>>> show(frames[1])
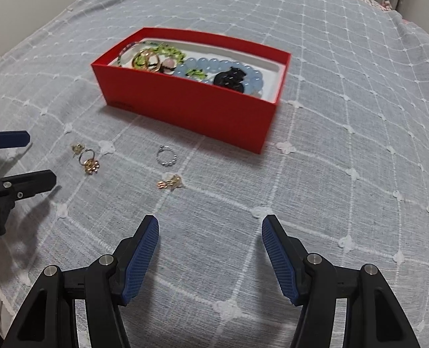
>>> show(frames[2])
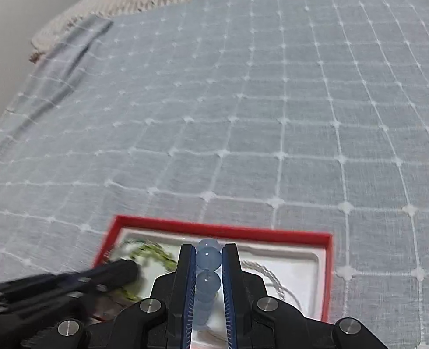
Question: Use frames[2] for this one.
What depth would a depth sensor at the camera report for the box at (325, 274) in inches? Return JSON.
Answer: {"answer_in": 6.7}

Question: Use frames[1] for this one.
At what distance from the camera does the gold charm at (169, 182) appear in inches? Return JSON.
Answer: {"answer_in": 6.4}

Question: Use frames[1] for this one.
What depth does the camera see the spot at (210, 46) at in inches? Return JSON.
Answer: {"answer_in": 7.8}

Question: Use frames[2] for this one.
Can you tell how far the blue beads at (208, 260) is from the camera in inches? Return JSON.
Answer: {"answer_in": 4.8}

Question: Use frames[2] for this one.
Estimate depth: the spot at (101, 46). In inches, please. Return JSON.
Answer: {"answer_in": 28.7}

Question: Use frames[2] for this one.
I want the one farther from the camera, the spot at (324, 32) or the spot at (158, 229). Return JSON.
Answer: {"answer": "spot at (324, 32)"}

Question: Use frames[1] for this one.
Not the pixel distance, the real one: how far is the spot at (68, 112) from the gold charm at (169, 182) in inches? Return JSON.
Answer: {"answer_in": 6.7}

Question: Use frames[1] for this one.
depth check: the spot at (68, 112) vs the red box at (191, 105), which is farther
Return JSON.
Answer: {"answer": "spot at (68, 112)"}

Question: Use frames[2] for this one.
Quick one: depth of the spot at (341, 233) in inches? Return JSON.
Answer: {"answer_in": 9.4}

